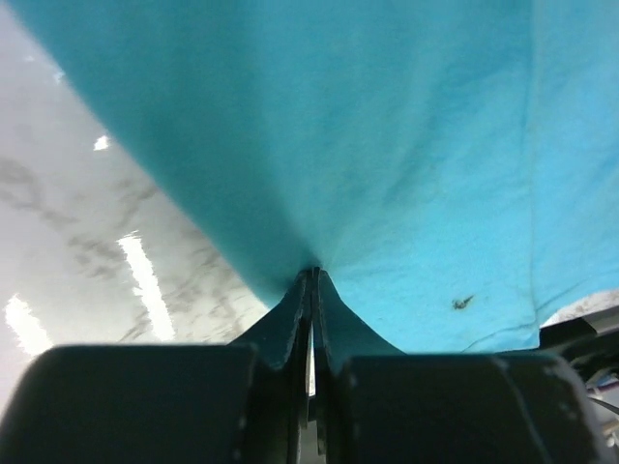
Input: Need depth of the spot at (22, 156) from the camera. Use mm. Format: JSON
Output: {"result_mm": 92}
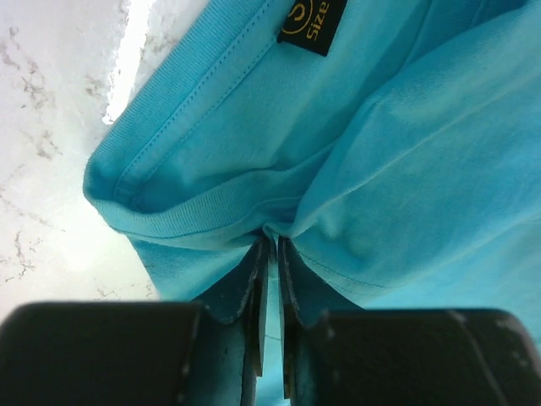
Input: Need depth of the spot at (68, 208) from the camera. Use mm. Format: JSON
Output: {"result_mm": 139}
